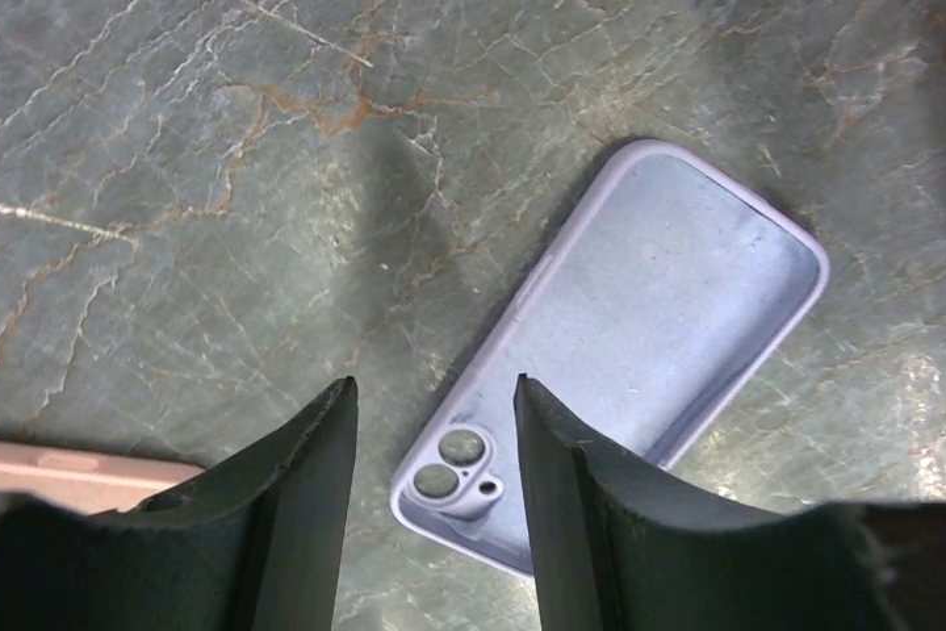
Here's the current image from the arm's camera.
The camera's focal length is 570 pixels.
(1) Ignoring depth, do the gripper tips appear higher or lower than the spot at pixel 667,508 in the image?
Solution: higher
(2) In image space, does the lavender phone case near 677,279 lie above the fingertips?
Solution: yes
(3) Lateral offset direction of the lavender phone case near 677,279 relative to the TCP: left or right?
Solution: right
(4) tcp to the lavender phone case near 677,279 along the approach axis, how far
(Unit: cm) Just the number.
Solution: 4.1
